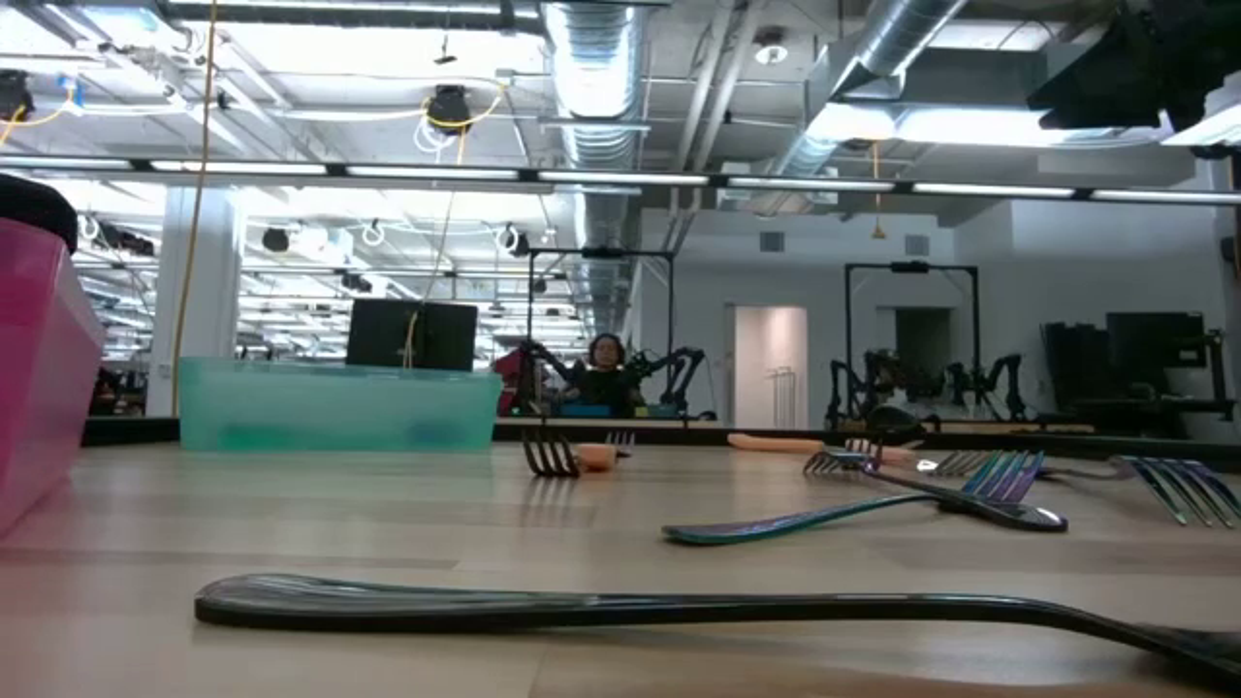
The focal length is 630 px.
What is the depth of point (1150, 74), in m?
0.41
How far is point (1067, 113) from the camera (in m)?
0.51
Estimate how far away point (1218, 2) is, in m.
0.41
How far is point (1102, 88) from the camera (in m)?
0.44
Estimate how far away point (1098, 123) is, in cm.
49.5
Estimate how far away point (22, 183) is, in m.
0.20
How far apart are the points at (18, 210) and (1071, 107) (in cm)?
64.5
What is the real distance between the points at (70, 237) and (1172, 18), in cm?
55.7
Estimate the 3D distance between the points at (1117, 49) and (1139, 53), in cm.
3.0
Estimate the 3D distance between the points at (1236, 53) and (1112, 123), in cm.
8.5
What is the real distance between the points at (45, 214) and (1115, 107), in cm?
65.0
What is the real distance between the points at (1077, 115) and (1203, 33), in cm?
13.3
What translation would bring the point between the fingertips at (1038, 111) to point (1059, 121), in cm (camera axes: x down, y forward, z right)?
0.4, 1.0, 2.4
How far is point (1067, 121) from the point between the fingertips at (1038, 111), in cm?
2.9
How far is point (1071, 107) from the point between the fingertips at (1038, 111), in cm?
3.1
